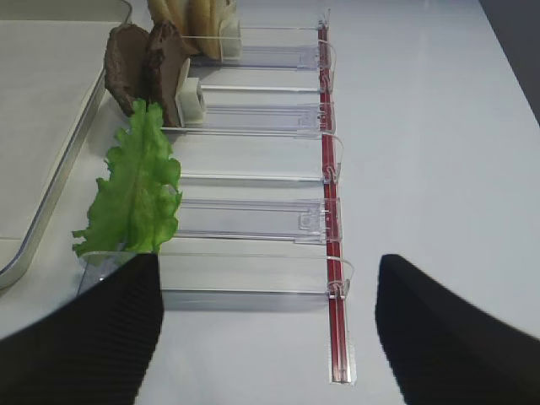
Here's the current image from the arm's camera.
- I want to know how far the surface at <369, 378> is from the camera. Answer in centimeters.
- ~18.6 cm
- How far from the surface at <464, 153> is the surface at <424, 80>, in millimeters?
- ~73 mm
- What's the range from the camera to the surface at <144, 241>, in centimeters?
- ~17.4 cm
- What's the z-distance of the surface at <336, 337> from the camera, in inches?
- ~7.7 in
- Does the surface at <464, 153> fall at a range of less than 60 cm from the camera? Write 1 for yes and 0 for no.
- 1
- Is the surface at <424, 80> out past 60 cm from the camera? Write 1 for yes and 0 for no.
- 0
